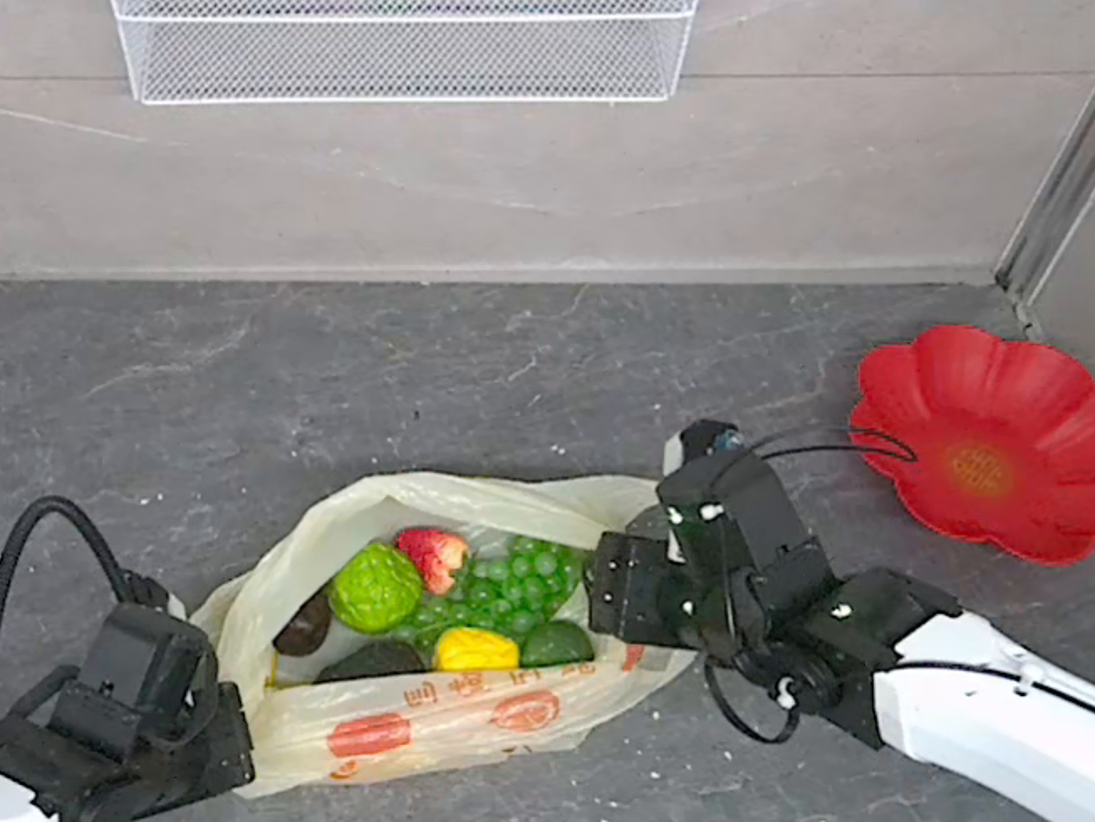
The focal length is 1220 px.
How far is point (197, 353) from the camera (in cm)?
117.3
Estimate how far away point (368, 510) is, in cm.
91.3
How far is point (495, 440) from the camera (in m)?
1.109
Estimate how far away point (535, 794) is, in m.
0.900
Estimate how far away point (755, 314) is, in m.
1.214
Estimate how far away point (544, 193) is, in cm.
119.1
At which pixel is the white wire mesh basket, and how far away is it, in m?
(257, 7), 0.901 m
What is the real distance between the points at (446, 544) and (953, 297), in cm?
62.9
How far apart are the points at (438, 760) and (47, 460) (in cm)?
44.9
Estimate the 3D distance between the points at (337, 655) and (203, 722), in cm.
19.1
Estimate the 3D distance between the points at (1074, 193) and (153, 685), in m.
0.986
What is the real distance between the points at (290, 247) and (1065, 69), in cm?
73.3
